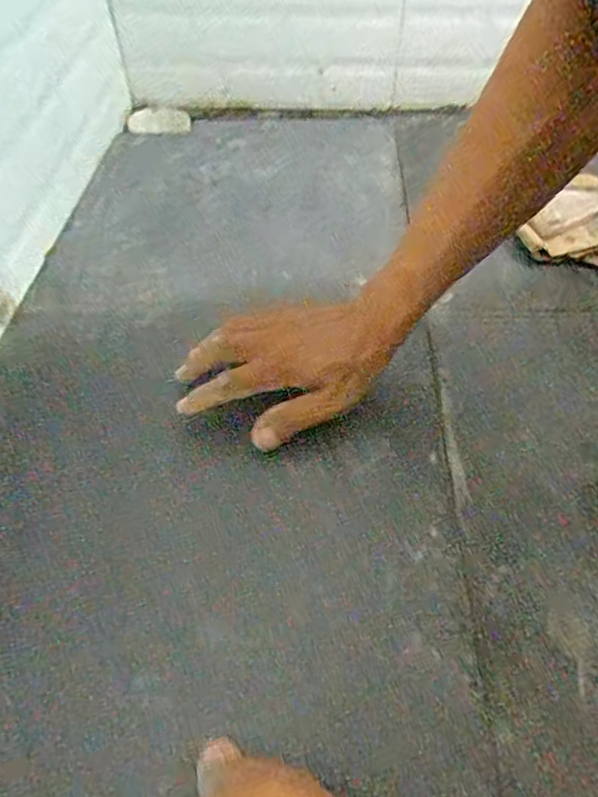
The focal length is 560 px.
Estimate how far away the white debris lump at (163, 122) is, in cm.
85.2
